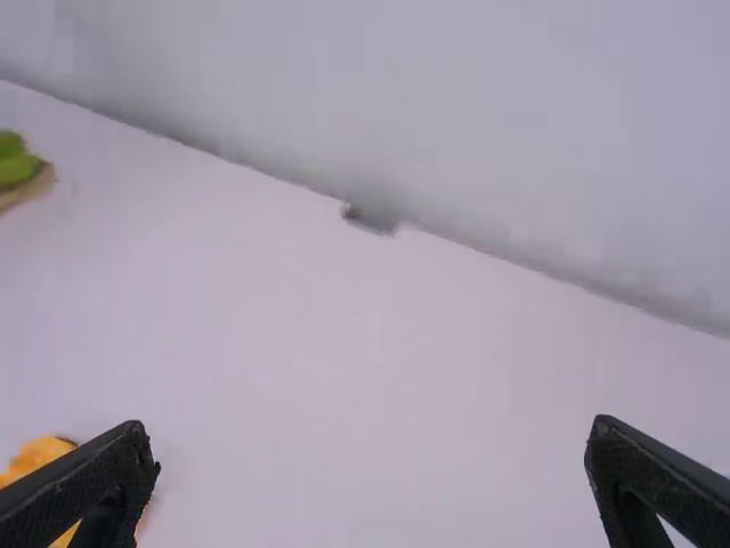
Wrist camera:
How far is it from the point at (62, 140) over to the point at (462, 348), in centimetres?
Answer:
~59.2 cm
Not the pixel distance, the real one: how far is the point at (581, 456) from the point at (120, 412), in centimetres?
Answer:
~35.2 cm
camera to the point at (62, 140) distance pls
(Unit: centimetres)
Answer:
~60.0 cm
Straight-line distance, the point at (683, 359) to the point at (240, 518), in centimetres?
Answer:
~39.1 cm
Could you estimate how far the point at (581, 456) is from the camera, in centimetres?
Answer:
~33.1 cm
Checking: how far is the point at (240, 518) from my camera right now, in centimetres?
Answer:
~29.5 cm
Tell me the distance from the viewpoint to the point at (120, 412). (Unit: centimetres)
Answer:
~34.2 cm
